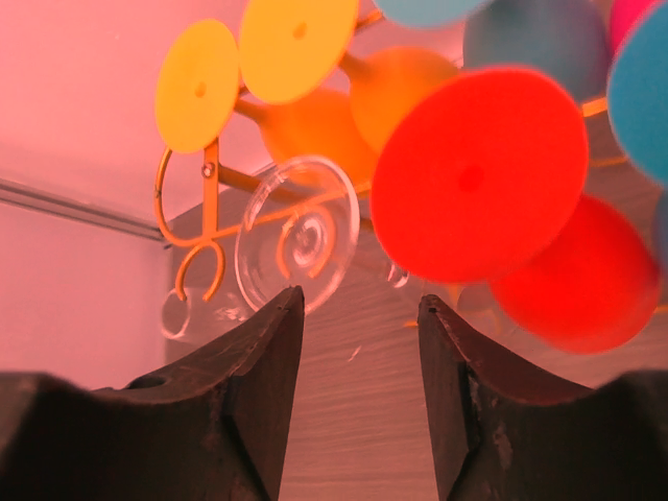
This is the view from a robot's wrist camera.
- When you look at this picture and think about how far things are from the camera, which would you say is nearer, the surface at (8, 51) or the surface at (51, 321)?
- the surface at (8, 51)
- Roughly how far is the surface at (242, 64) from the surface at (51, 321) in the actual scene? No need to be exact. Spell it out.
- twenty-nine inches
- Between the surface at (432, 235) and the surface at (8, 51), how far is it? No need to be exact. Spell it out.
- twenty-four inches
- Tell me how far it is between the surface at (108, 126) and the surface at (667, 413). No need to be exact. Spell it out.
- thirty inches
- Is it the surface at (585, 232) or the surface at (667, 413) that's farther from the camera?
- the surface at (585, 232)
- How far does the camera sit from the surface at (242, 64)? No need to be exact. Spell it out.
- nine inches
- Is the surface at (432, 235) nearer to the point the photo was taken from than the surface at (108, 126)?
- yes
